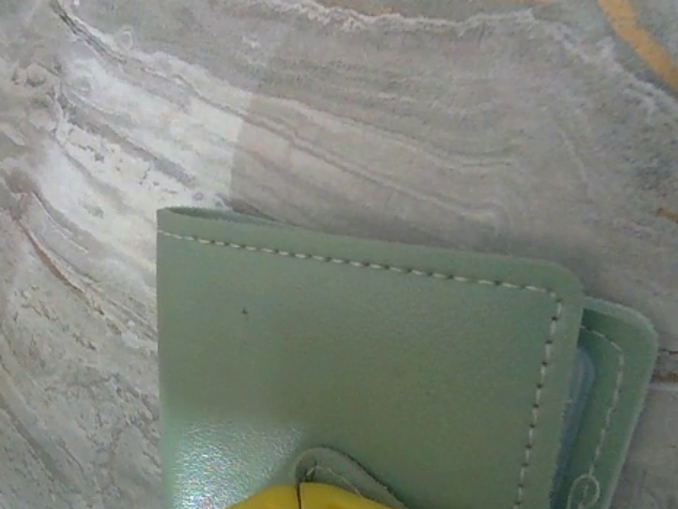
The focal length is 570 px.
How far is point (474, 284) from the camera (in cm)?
7.5
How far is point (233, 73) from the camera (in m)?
0.103
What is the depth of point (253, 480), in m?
0.100
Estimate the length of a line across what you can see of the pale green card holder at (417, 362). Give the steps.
True span ≈ 7.6 cm
Edge pixels: (160, 360), (628, 443)
Span in pixels = √((628 − 160)² + (443 − 360)²) = 475 px
